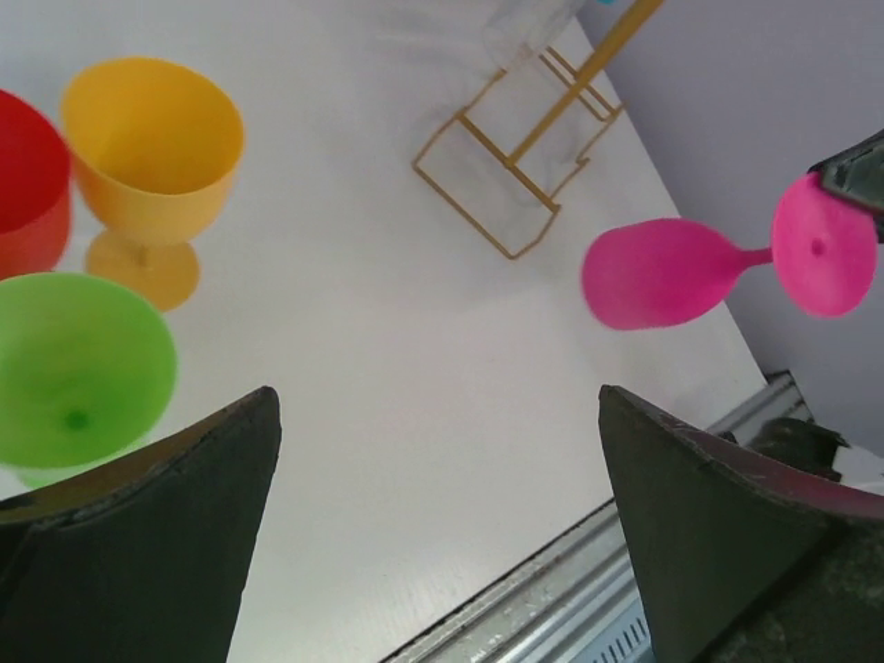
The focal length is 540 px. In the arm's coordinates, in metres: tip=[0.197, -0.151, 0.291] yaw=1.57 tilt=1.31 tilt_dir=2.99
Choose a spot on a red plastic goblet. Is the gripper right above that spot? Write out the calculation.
Red plastic goblet: pixel (35, 158)
Going straight down, the gripper lands at: (246, 495)
Gap right in the picture ~ -0.139 m
Gap up in the picture ~ 0.134 m
Picture right, in the arm's axes = (cos(yaw), sin(yaw)) = (cos(1.57), sin(1.57)) = (0.001, 1.000)
Picture up, in the arm's axes = (-sin(yaw), cos(yaw)) = (-1.000, 0.001)
Move = gap right * picture right + gap up * picture up = -0.139 * (0.001, 1.000) + 0.134 * (-1.000, 0.001) = (-0.134, -0.139) m
Target = tip + move = (0.197, -0.151) + (-0.134, -0.139) = (0.063, -0.290) m
Distance to move = sqrt((-0.134)**2 + (-0.139)**2) = 0.193 m
Lined up (within 0.02 m)? 0.193 >= 0.02, so no
